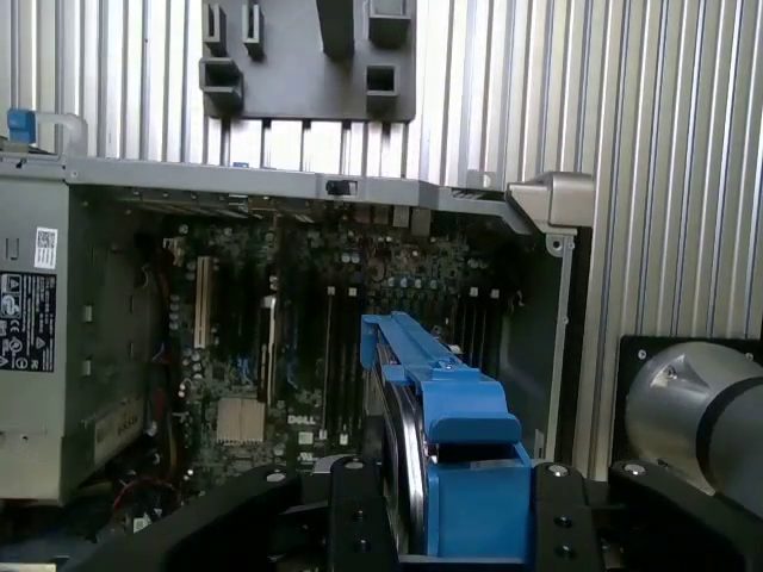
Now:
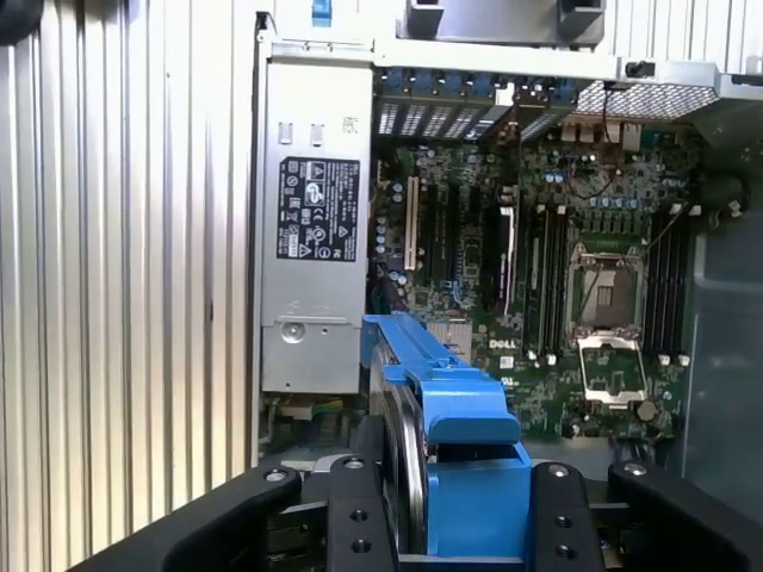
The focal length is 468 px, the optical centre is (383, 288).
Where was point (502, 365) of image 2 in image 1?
[301, 440]
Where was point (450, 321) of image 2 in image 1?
[245, 396]
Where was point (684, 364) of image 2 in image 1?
hidden
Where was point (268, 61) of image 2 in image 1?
out of view
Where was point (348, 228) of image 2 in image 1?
[46, 339]
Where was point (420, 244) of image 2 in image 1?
[215, 321]
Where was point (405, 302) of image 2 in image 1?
[202, 376]
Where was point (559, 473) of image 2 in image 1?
on the gripper
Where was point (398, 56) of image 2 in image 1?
[90, 174]
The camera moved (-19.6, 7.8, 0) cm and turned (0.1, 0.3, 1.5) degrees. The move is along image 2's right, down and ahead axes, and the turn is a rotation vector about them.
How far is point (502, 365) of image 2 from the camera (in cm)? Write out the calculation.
Same point in image 1: (301, 440)
Lens distortion: small
Corrected for the turn = (301, 440) rotated by (-0.1, -0.3, -1.5) degrees = (302, 443)
Shift in x = 302 - 502 = -200 px
Pixels from centre = 302 - 383 = -81 px
Depth = (focal length × move right - pixels from centre × move ahead) / shift = (468 × (-19.6) - (-81) × 0) / (-200) = (-9172.8 - 0) / (-200) = -9172.8 / (-200) = 45.9 cm
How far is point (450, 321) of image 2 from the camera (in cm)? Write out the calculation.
Same point in image 1: (245, 396)
Lens distortion: small
Corrected for the turn = (245, 396) rotated by (-0.1, -0.3, -1.5) degrees = (245, 401)
Shift in x = 245 - 450 = -205 px
Pixels from centre = 245 - 383 = -138 px
Depth = (focal length × move right - pixels from centre × move ahead) / shift = (468 × (-19.6) - (-138) × 0) / (-205) = (-9172.8 - 0) / (-205) = -9172.8 / (-205) = 44.7 cm
